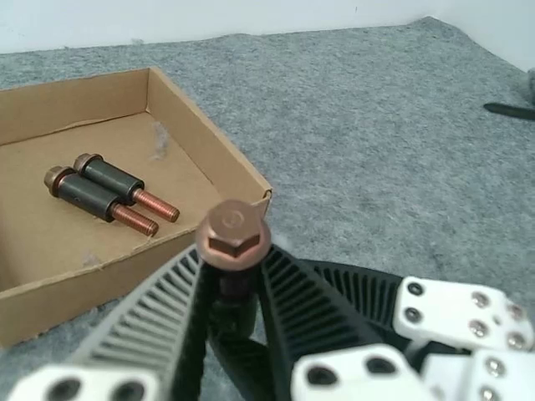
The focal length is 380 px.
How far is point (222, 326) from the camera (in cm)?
12.7
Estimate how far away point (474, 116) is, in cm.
47.7
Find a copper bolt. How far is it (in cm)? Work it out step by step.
Position in the image: (232, 237)
Opposite edges: (203, 258), (261, 217)
Size in pixels = sqrt((261 - 203)**2 + (258 - 217)**2) = 71 px
Actual size ~ 2.0 cm
Distance = focal length * actual size / size in pixels = 380 * 2.0 / 71 = 10.7 cm
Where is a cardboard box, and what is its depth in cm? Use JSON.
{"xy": [104, 114], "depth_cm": 33.5}
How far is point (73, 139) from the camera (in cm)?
31.8
